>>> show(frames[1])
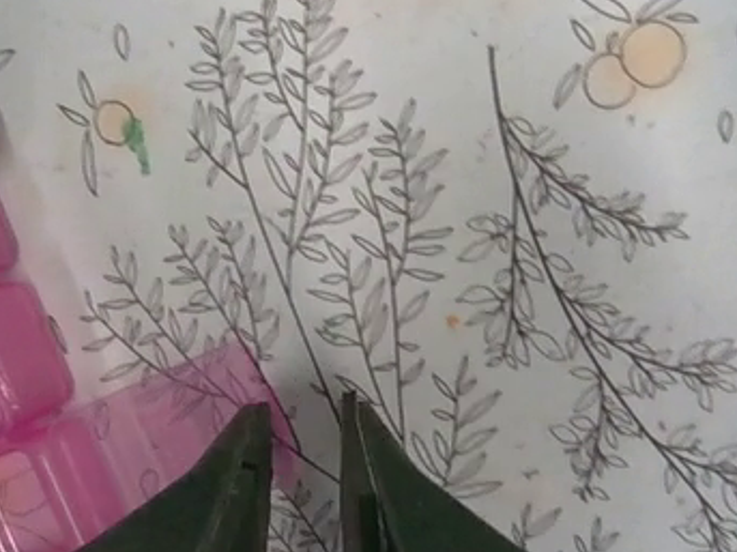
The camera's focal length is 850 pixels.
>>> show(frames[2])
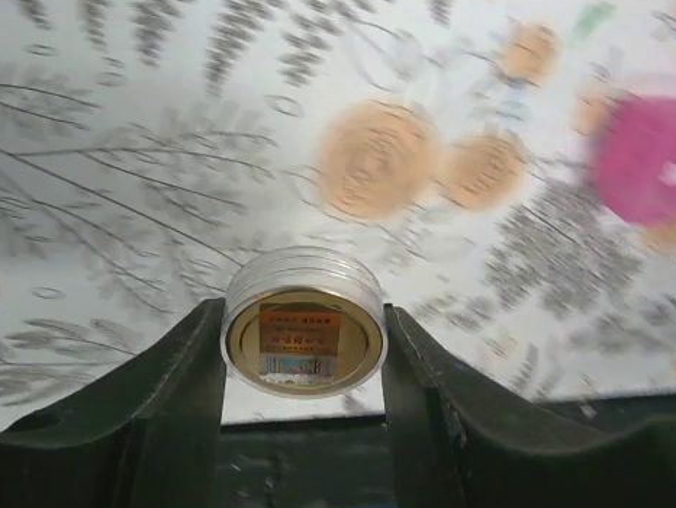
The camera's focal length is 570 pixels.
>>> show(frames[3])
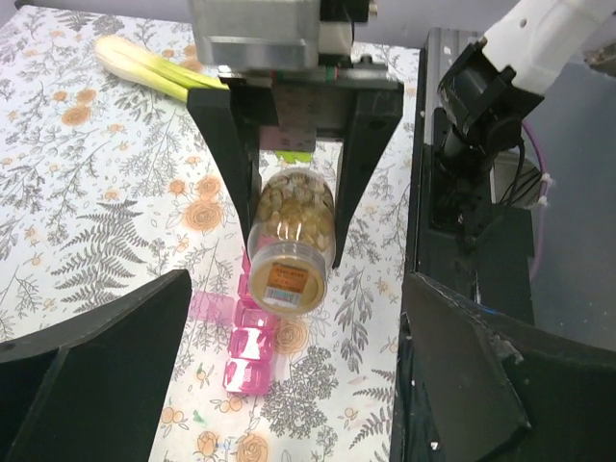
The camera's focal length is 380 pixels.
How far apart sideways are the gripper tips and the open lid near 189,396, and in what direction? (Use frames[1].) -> 22 mm to the left
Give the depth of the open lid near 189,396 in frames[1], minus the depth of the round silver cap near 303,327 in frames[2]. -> 30 mm
